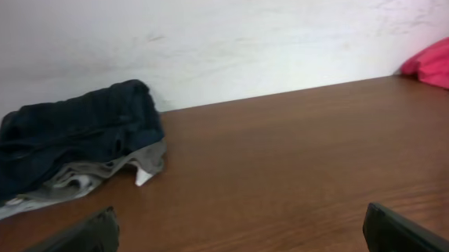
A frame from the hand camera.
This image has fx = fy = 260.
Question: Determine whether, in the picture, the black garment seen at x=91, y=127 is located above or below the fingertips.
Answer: The black garment seen at x=91, y=127 appears above the fingertips in the picture.

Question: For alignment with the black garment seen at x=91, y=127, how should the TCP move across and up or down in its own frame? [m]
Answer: The gripper should go 0.247 meters to the left and 0.108 meters down.

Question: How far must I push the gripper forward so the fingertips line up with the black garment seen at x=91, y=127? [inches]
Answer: Still 11.7 inches.

